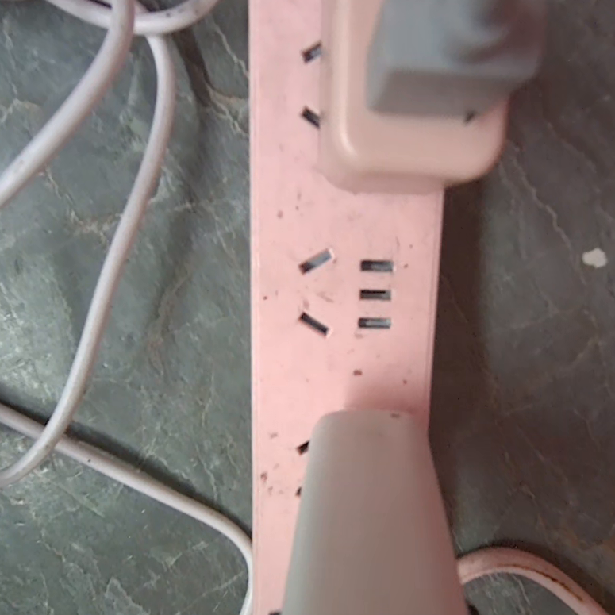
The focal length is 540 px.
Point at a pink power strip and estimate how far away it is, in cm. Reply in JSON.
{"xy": [345, 249], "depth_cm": 12.3}
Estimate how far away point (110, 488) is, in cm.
16.0
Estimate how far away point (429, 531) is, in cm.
8.0
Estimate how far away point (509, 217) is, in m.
0.155
